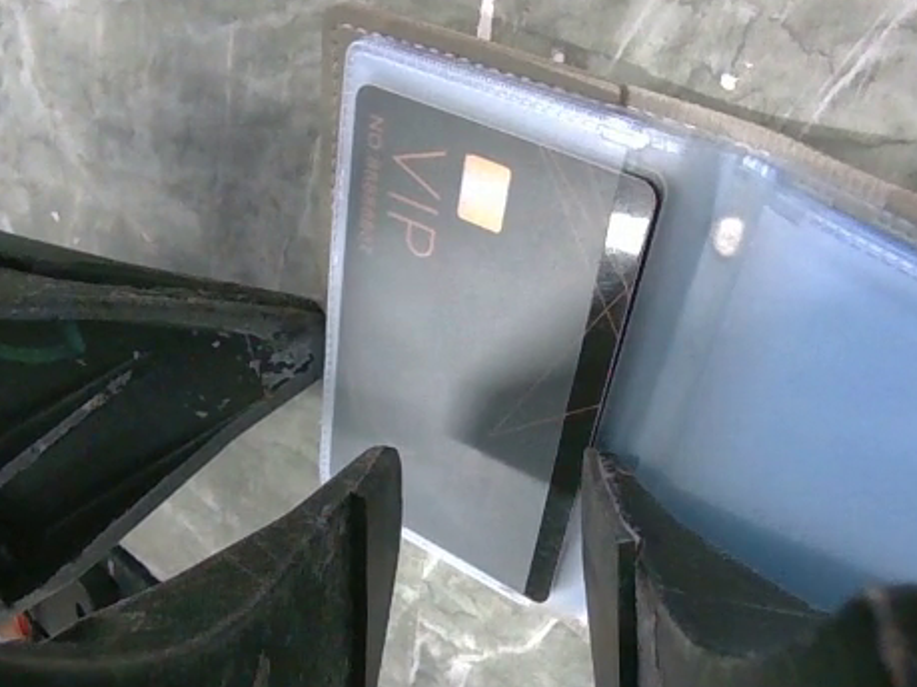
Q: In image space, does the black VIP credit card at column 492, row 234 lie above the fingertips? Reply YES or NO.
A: YES
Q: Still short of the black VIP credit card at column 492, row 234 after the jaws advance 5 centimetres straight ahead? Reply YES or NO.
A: NO
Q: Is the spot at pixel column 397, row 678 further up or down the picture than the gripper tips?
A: down
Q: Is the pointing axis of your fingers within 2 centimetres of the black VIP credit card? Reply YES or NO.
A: NO
